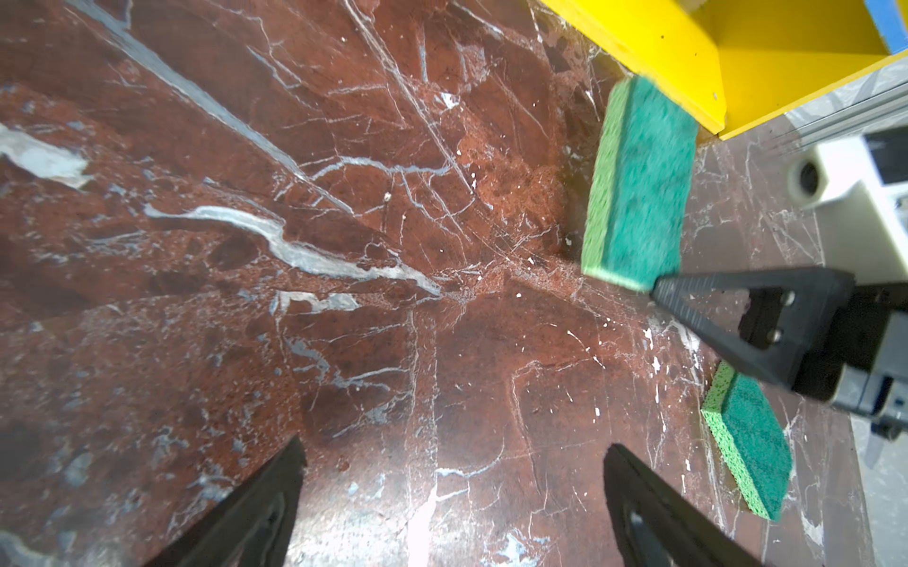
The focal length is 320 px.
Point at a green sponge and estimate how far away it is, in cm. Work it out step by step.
Pixel: (648, 144)
Edges: (626, 287), (654, 86)
Span in pixels = sqrt((654 - 626)^2 + (287 - 86)^2) = 203 px
Actual span ≈ 12.2 cm
Distance from the camera = focal length * actual span / span in pixels = 320 * 12.2 / 203 = 19.2 cm
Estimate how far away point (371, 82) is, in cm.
17.8
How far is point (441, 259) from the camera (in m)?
0.18
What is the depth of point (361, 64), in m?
0.18
